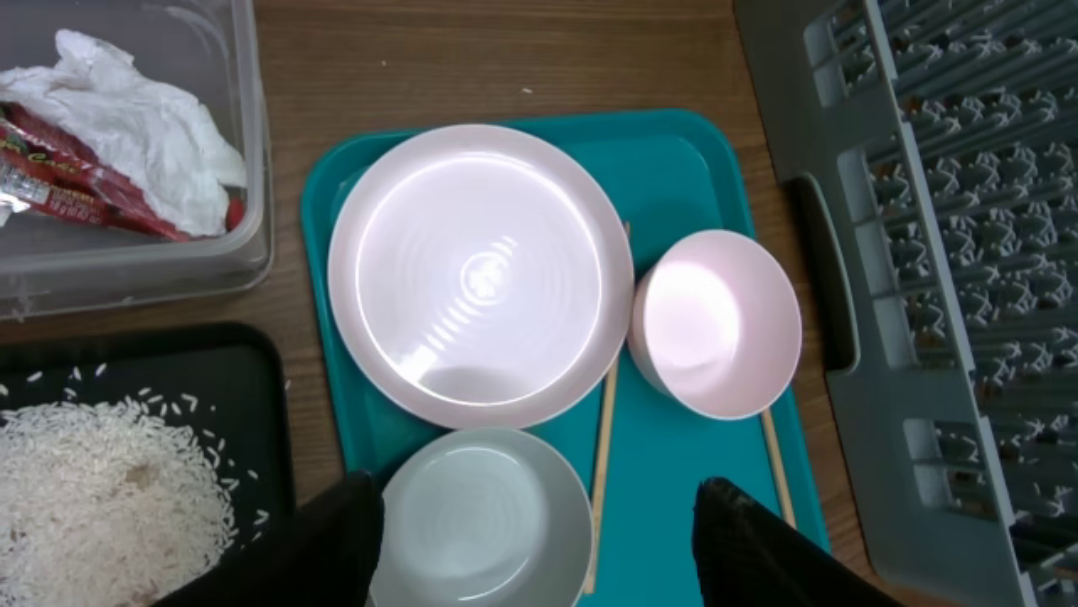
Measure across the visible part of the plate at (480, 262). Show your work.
True span ≈ 18.5 cm
Opposite edges: (329, 276), (632, 276)
Span in pixels = 632 - 329 = 303 px
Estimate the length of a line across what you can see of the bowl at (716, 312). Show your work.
True span ≈ 11.5 cm
Opposite edges: (657, 265), (782, 390)
Span in pixels = √((782 - 657)² + (390 - 265)²) = 177 px
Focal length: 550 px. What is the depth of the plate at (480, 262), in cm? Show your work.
Depth = focal length · true span / span in pixels = 550 · 18.5 / 303 = 33.6 cm
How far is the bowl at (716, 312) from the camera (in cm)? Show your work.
Depth = focal length · true span / span in pixels = 550 · 11.5 / 177 = 35.7 cm
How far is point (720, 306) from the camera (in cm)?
38.7
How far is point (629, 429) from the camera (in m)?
0.365
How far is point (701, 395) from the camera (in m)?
0.370
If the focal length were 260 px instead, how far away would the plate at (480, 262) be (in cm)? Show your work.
Depth = focal length · true span / span in pixels = 260 · 18.5 / 303 = 15.9 cm
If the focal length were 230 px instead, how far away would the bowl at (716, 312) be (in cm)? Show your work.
Depth = focal length · true span / span in pixels = 230 · 11.5 / 177 = 14.9 cm
